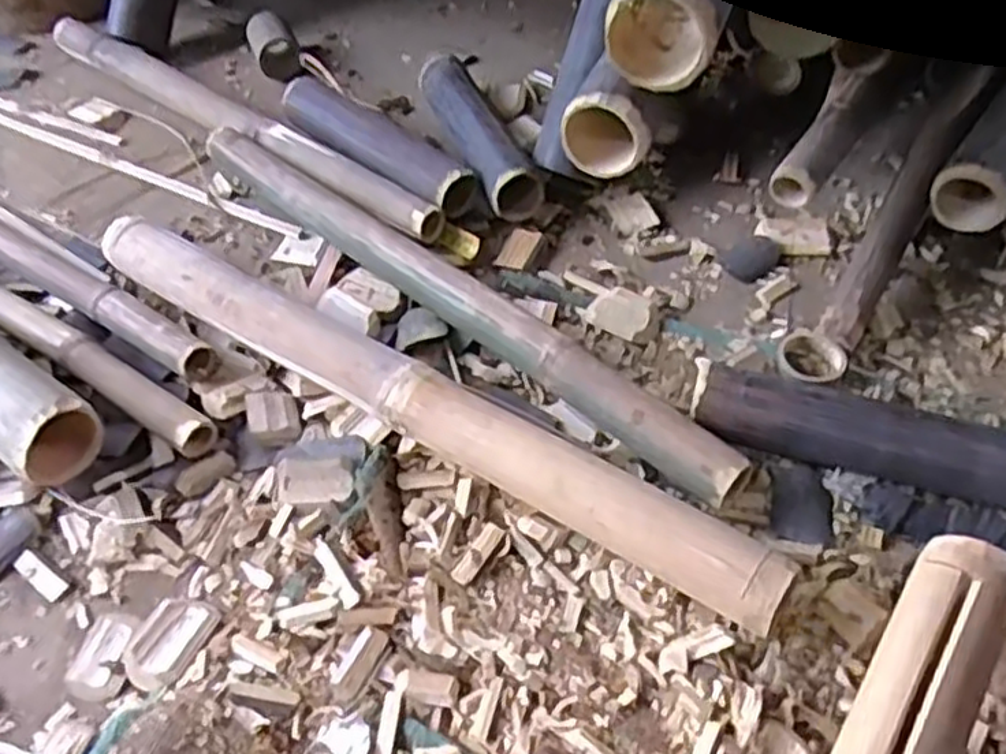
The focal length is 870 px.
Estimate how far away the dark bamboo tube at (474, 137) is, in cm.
91.8
